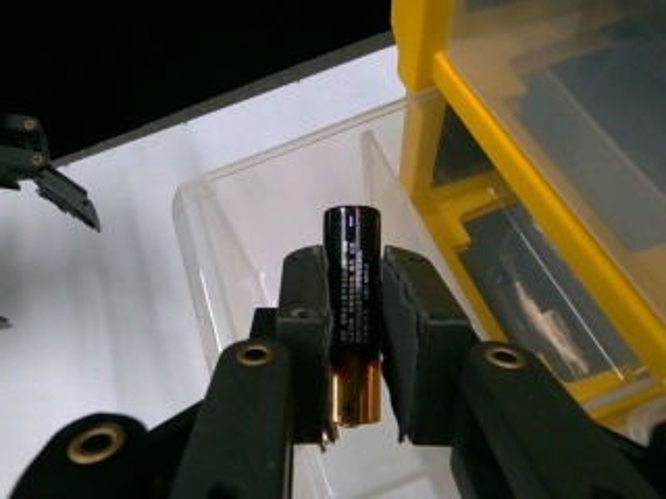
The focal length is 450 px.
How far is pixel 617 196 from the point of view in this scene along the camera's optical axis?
0.370 ft

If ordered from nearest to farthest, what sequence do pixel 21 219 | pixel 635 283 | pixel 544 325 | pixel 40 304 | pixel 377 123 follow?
pixel 635 283 < pixel 377 123 < pixel 544 325 < pixel 40 304 < pixel 21 219

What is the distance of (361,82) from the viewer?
0.463 meters

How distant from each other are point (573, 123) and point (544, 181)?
19 millimetres

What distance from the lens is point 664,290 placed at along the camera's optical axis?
0.348 feet

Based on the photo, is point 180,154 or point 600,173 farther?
point 180,154

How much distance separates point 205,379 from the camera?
0.325m

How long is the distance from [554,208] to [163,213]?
34.4 cm

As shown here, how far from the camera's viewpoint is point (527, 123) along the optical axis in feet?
0.437

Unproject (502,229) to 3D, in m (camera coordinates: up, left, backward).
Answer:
(0.010, -0.087, -0.239)

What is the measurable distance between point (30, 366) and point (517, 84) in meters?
0.379

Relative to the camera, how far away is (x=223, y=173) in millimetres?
169

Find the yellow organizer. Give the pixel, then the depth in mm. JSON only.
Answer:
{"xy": [533, 156], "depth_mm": 134}

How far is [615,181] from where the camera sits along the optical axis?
0.112 meters

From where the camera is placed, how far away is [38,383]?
329 millimetres

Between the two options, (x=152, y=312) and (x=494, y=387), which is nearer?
(x=494, y=387)

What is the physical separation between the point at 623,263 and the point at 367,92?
37.9 centimetres

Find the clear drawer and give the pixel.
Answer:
(284, 219)

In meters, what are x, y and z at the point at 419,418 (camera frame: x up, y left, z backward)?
(-0.028, -0.014, -0.075)
